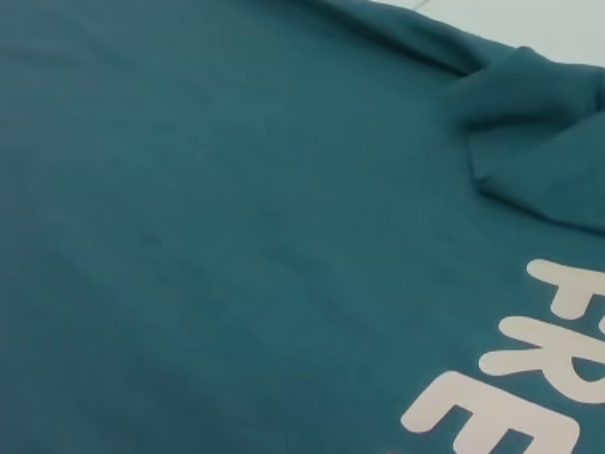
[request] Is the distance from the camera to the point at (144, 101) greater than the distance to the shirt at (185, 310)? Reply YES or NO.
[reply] YES
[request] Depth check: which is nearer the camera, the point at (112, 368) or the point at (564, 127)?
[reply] the point at (112, 368)
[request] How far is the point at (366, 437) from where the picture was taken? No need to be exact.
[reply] 314 mm
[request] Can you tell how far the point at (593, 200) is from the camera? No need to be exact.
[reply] 402 mm
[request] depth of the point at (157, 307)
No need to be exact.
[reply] 375 mm
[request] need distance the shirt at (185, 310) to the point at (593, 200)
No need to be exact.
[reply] 174 mm
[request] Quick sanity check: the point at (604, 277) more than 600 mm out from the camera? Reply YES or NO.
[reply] NO
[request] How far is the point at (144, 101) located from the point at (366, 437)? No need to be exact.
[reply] 255 mm
